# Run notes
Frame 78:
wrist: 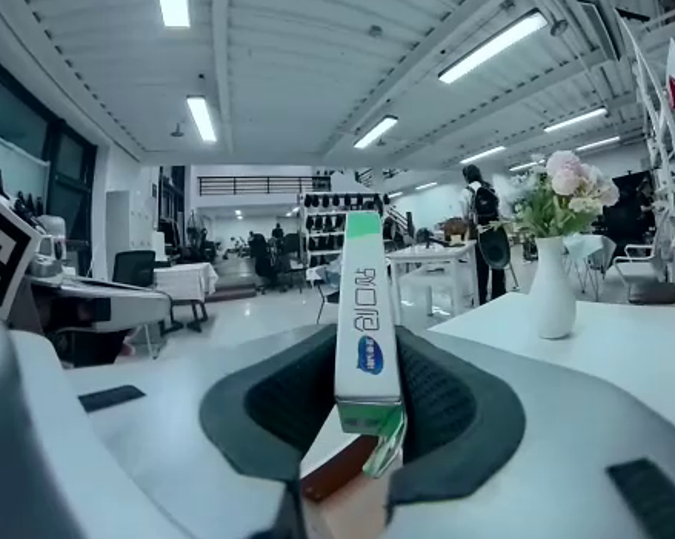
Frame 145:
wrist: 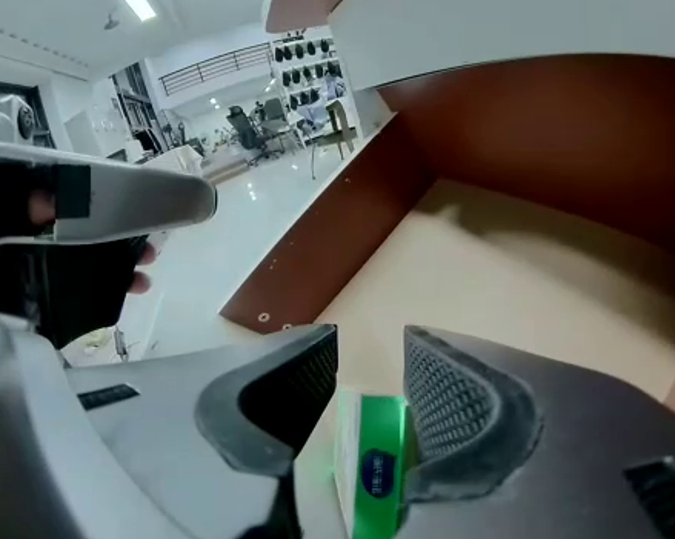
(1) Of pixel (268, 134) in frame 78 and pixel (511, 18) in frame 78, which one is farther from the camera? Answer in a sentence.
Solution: Of pixel (511, 18) in frame 78 and pixel (268, 134) in frame 78, the one farther from the camera is pixel (268, 134) in frame 78.
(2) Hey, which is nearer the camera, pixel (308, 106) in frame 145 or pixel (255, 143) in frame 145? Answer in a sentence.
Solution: Weighing pixel (308, 106) in frame 145 against pixel (255, 143) in frame 145 for camera distance, the nearer is pixel (308, 106) in frame 145.
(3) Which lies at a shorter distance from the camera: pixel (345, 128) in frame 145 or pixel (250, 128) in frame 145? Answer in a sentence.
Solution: In the comparison between pixel (345, 128) in frame 145 and pixel (250, 128) in frame 145, the closer to the camera is pixel (345, 128) in frame 145.
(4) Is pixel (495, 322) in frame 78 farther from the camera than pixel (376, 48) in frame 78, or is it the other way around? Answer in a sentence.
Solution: Of the two, pixel (495, 322) in frame 78 and pixel (376, 48) in frame 78, the farther is pixel (376, 48) in frame 78.
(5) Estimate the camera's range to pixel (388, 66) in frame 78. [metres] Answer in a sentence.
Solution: Pixel (388, 66) in frame 78 lies at roughly 1.94 m from the camera.
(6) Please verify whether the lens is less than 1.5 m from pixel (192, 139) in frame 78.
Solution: No
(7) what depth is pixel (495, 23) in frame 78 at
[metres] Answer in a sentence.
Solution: Measured from the camera, pixel (495, 23) in frame 78 is 1.07 m away.
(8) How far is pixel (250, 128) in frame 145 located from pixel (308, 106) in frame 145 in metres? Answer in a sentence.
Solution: Going straight from pixel (250, 128) in frame 145 to pixel (308, 106) in frame 145 covers 2.49 m.
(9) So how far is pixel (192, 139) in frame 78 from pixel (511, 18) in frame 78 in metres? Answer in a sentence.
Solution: The distance from pixel (192, 139) in frame 78 to pixel (511, 18) in frame 78 is 4.89 m.
